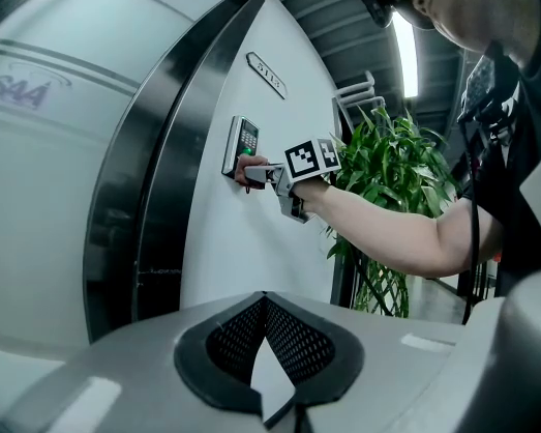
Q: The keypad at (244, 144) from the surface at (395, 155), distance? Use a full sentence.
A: The vector from the keypad at (244, 144) to the surface at (395, 155) has a length of 657 mm.
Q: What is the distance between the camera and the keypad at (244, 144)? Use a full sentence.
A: The range from the camera to the keypad at (244, 144) is 400 mm.
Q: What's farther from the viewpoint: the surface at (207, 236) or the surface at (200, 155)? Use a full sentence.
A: Between the surface at (207, 236) and the surface at (200, 155), the object deeper in the scene is the surface at (207, 236).
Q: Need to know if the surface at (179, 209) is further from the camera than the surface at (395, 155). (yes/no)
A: no
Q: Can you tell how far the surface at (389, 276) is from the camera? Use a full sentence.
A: In camera coordinates, the surface at (389, 276) has a depth of 608 mm.
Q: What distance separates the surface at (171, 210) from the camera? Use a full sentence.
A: Seen from the camera, the surface at (171, 210) lies at a depth of 254 mm.
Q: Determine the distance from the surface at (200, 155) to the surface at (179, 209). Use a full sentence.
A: Between the surface at (200, 155) and the surface at (179, 209), the distance is 122 mm.
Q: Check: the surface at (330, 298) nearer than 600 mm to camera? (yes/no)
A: no
